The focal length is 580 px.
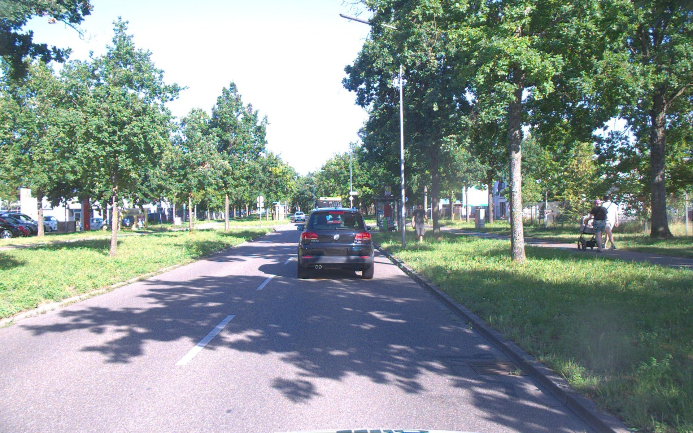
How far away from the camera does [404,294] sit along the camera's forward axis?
11.3 metres

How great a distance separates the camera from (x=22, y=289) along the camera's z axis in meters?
12.2

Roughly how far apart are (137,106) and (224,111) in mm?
22230

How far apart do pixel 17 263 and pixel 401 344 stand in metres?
15.7

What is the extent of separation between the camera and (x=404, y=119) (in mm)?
23816

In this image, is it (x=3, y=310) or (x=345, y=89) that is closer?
(x=3, y=310)

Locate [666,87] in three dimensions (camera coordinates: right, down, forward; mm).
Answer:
(11189, -4247, 20715)

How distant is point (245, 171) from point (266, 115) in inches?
182

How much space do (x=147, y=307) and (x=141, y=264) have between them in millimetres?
8853

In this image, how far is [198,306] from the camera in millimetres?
9914

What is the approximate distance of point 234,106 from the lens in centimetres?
4268

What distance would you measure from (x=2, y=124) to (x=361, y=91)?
18.3m

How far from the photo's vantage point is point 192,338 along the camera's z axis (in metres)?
7.19

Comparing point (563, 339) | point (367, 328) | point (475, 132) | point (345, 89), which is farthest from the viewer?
point (345, 89)

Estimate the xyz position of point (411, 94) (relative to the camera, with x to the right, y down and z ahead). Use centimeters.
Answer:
(252, -479, 2467)

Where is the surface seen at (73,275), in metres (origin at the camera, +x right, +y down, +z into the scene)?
(-6.90, 1.47, 14.41)

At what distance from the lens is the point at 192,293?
11.7m

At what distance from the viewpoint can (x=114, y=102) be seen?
1986cm

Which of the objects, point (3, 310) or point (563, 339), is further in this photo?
point (3, 310)

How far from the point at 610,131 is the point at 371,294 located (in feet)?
61.8

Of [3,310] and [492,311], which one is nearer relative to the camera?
[492,311]

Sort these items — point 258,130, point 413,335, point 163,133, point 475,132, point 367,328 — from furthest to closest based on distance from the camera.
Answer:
point 258,130
point 475,132
point 163,133
point 367,328
point 413,335

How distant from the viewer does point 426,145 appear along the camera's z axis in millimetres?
25081
